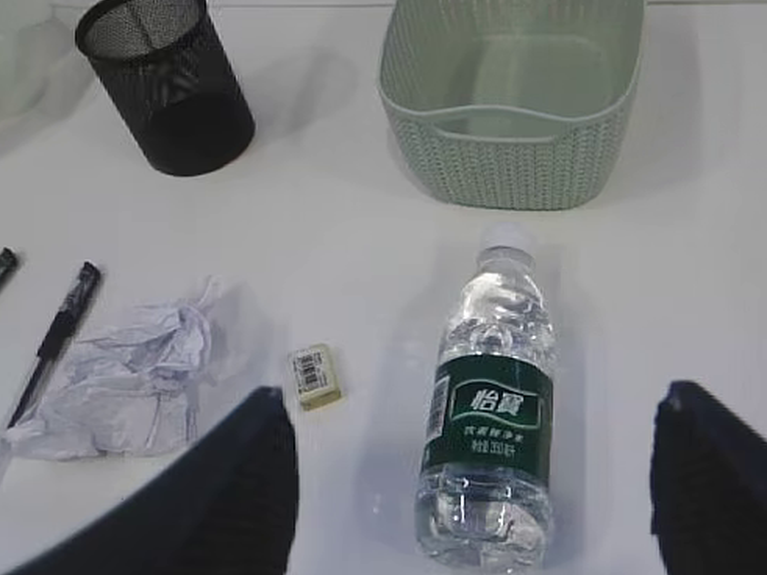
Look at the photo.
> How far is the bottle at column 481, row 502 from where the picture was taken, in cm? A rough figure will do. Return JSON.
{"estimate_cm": 33}
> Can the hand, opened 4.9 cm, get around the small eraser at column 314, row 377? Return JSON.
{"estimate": true}
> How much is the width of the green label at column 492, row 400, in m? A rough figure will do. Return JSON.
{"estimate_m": 0.06}
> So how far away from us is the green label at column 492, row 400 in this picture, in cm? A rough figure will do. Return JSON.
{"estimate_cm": 35}
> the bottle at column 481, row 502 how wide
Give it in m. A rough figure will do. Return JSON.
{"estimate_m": 0.06}
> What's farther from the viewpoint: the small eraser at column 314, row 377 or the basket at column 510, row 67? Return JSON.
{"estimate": "basket"}
